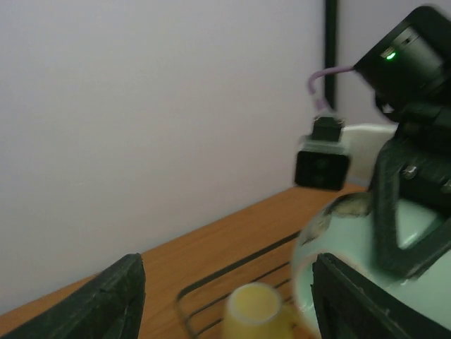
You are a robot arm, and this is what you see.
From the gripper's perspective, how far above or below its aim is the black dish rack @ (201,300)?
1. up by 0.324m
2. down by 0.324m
2
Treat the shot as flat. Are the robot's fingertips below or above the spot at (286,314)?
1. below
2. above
2
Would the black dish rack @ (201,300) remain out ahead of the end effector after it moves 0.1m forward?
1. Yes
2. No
1
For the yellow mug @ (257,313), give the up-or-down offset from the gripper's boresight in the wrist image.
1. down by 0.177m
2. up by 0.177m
1
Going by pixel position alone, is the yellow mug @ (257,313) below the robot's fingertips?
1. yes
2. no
1
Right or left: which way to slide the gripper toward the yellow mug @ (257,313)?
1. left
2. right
2
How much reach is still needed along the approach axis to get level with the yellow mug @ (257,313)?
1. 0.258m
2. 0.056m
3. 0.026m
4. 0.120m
4
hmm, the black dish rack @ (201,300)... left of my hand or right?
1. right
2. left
2
